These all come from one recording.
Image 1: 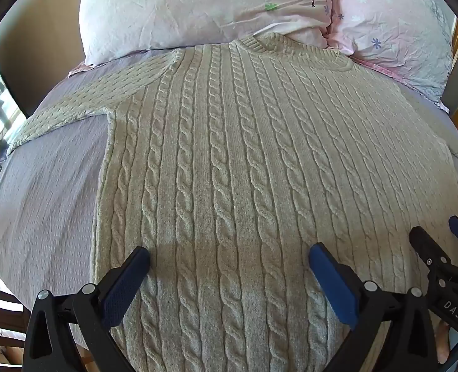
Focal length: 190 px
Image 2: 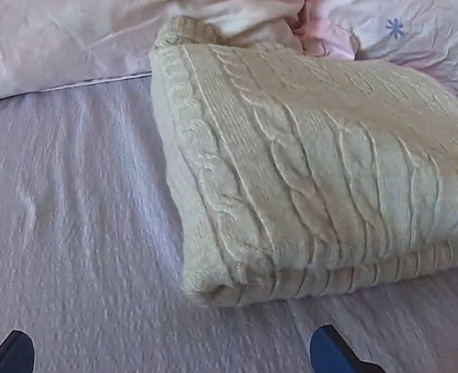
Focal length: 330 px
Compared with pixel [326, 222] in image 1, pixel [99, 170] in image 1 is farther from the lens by 2.9 cm.
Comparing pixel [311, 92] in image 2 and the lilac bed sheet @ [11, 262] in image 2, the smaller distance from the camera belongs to the lilac bed sheet @ [11, 262] in image 2.
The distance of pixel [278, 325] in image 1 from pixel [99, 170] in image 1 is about 18.3 cm.
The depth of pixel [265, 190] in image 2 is 12.7 cm.
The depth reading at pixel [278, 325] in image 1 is 8.6 cm.
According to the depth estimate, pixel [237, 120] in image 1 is 16.5 cm from the camera.
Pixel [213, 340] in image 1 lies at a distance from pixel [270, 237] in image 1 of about 7.2 cm.
